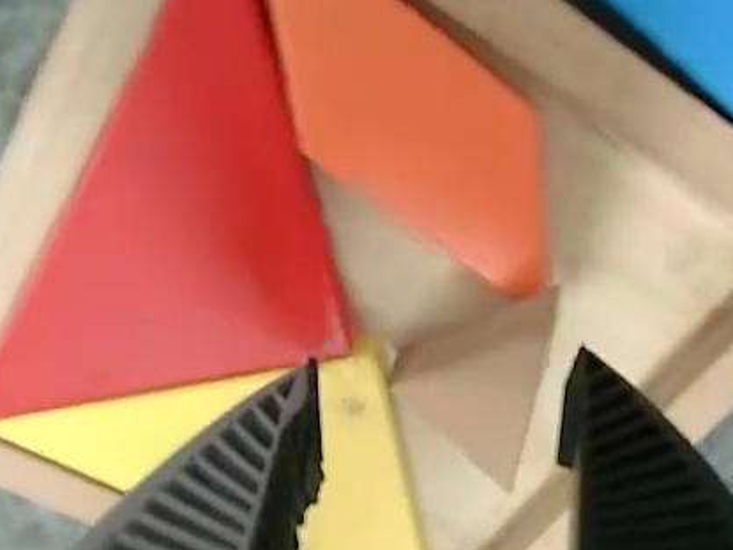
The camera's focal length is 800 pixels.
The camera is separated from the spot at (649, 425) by 10.4cm.
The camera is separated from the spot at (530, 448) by 13.8cm.
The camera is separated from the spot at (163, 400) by 13.2cm.
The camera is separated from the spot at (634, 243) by 11.9cm.
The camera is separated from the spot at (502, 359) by 11.9cm.
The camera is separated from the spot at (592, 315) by 12.7cm.
